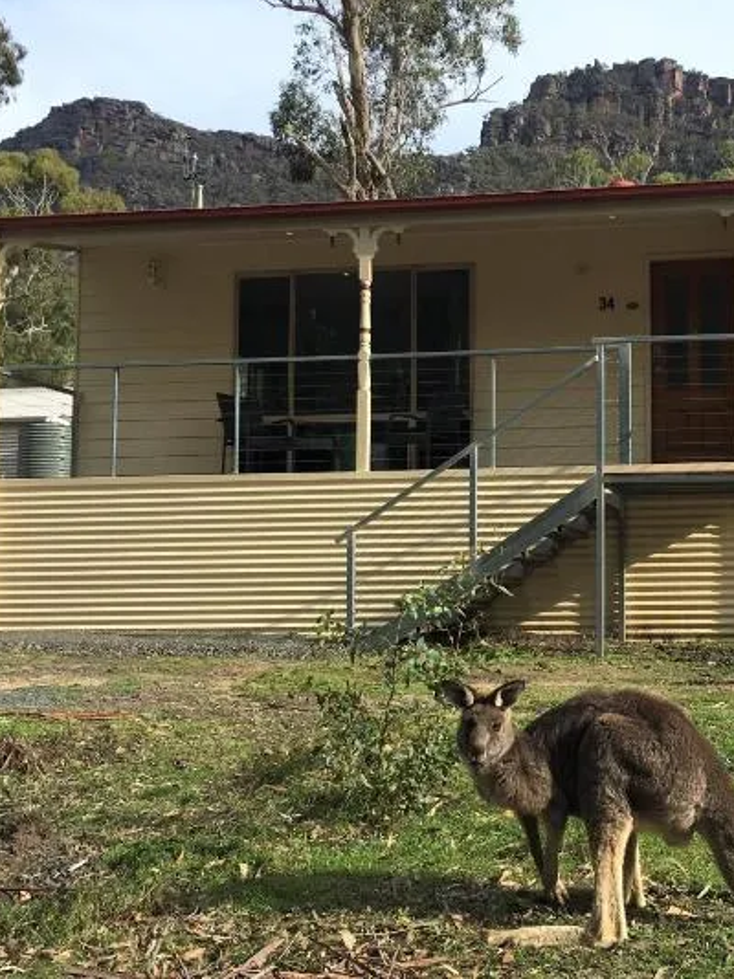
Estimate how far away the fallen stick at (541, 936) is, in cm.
453.5
